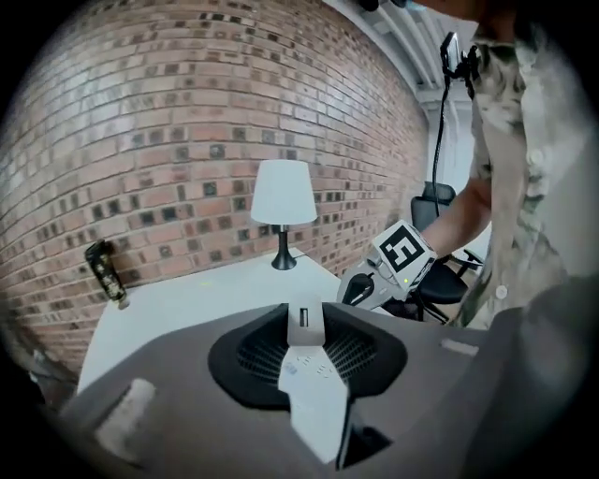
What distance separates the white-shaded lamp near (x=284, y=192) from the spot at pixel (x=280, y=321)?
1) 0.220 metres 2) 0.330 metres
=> 2) 0.330 metres
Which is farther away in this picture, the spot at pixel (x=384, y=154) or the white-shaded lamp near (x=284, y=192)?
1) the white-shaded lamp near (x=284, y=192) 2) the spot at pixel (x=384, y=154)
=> 2) the spot at pixel (x=384, y=154)
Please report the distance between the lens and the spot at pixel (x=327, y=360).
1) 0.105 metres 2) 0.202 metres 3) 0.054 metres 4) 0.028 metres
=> 2) 0.202 metres
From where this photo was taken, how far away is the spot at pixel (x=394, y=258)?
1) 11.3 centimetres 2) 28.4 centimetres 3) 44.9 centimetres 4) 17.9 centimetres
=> 4) 17.9 centimetres
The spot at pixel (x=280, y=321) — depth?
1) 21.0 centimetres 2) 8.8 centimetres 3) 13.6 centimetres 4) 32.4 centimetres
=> 2) 8.8 centimetres
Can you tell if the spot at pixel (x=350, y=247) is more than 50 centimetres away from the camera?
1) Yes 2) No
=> 1) Yes
